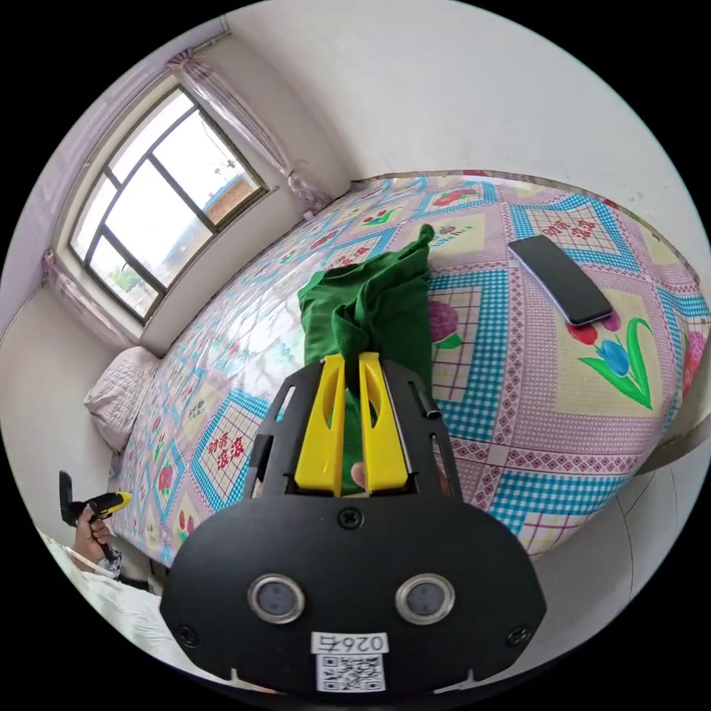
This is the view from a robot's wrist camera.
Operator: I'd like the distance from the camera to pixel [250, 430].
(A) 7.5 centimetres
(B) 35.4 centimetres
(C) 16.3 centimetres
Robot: (B) 35.4 centimetres
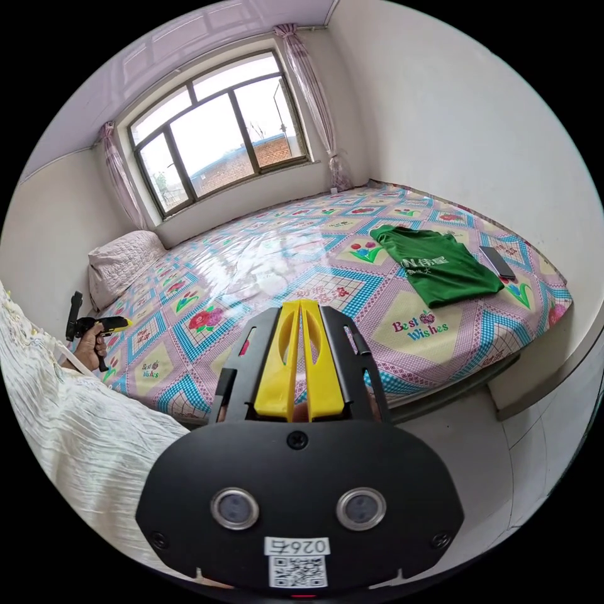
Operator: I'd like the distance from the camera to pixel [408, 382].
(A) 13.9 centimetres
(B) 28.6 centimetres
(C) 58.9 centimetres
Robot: (B) 28.6 centimetres
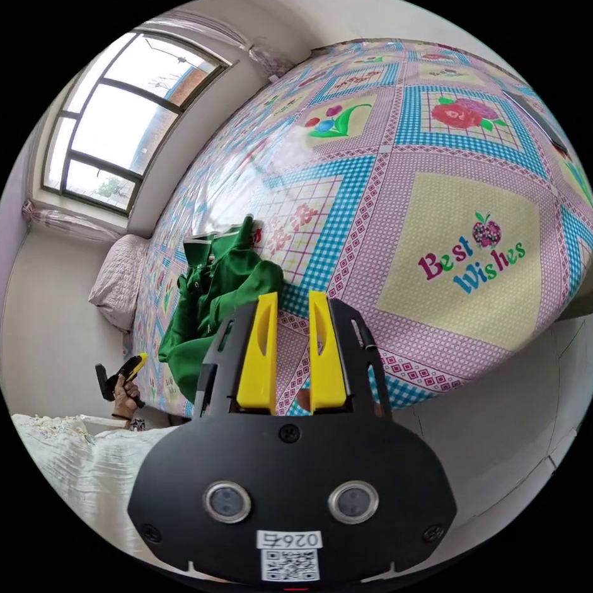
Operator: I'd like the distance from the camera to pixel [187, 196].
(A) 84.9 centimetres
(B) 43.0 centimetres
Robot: (A) 84.9 centimetres
